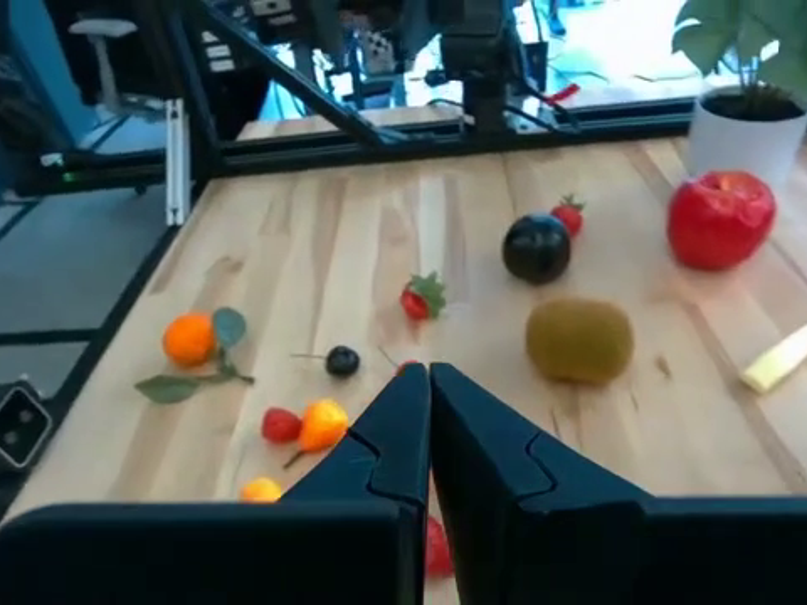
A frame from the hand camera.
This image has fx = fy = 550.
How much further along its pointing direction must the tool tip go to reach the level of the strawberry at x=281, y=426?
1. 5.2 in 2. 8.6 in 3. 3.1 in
2. 8.6 in
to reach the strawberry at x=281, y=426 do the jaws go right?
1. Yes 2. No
2. No
